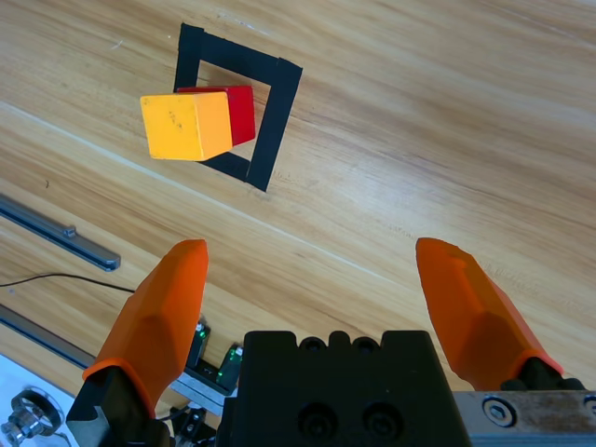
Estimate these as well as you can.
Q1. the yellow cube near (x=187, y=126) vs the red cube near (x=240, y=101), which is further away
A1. The farther one is the red cube.

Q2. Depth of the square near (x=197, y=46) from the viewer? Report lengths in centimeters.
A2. Looks like 28.0 centimeters.

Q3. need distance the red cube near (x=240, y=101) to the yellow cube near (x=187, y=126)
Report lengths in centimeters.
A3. Approximately 5.7 centimeters.

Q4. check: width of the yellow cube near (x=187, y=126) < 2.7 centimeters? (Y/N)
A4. N

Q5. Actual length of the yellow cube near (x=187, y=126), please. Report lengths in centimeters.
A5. Around 5.4 centimeters, longest side.

